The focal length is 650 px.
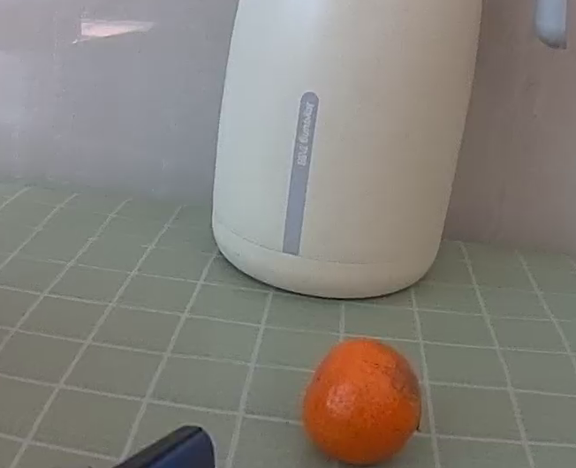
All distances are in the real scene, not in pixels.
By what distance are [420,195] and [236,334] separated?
11.2cm

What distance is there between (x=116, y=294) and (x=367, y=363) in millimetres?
156

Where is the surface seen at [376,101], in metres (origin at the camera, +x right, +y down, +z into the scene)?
(0.039, -0.061, 0.293)

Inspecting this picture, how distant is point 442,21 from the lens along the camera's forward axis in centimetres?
29.0

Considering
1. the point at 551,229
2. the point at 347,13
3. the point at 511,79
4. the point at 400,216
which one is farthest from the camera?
the point at 551,229

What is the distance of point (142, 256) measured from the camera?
356mm

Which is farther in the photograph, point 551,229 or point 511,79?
point 551,229

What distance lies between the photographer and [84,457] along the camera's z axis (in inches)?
8.26

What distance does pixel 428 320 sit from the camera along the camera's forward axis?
318 mm

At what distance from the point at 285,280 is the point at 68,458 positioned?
0.490ft

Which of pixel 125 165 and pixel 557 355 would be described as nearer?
pixel 557 355

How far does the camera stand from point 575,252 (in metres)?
0.436

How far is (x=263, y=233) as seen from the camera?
0.323m

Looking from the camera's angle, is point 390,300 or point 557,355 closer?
point 557,355

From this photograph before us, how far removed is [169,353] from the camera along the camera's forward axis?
273 mm

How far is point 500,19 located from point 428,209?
14.9 centimetres

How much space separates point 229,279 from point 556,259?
21.3 cm

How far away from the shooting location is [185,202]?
17.21 inches

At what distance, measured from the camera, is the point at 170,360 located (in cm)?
27.0

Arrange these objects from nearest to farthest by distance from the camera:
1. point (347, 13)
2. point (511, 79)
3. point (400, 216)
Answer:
point (347, 13)
point (400, 216)
point (511, 79)

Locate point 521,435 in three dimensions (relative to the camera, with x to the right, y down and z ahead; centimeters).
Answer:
(9.0, 7.9, 23.6)

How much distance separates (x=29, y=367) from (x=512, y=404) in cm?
20.2

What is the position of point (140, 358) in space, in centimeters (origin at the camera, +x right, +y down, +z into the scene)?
(-6.3, 5.1, 26.8)
